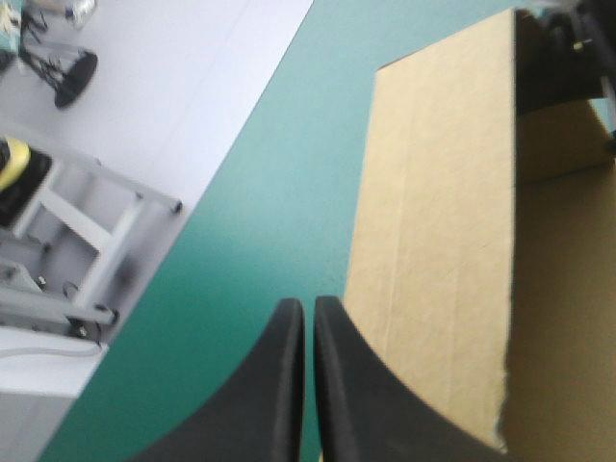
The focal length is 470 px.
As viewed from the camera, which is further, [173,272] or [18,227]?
[18,227]

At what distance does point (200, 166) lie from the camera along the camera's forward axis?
207.6cm

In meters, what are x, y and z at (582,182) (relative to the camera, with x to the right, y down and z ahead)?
(0.216, -0.019, 0.373)

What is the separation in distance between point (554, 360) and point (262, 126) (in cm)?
43.5

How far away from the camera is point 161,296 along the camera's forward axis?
2.047 ft

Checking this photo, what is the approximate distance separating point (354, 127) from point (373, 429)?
0.49 m

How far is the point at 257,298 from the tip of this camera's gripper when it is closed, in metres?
0.42

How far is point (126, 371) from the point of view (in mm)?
606

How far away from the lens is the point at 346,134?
545 millimetres

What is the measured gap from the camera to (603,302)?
336mm

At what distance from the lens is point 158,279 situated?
64.1 centimetres

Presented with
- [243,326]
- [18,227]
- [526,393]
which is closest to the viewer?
[526,393]

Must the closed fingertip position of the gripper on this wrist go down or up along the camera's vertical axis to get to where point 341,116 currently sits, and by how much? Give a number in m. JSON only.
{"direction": "up", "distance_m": 0.138}

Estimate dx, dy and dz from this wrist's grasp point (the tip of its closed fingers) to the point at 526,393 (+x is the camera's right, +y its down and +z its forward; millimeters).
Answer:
(156, 101, 222)

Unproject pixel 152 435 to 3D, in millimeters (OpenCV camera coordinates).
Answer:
(-170, 257, 540)

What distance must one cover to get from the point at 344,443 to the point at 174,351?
1.809 feet

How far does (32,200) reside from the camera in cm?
258.6

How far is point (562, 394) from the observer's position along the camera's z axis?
0.33 m

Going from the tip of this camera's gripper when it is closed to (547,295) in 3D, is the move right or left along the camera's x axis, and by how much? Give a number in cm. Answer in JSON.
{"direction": "right", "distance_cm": 17.9}

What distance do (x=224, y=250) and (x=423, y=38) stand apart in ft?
1.11

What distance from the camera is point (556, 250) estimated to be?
0.36 metres

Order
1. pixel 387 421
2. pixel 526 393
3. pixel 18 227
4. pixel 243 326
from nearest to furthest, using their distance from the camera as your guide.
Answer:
pixel 387 421, pixel 526 393, pixel 243 326, pixel 18 227

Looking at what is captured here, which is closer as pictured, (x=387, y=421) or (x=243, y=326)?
(x=387, y=421)

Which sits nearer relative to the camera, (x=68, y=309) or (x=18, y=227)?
(x=68, y=309)

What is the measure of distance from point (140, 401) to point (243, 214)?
0.25m

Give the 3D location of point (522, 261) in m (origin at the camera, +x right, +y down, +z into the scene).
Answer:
(0.171, 0.042, 0.377)

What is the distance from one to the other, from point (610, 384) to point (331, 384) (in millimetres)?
320
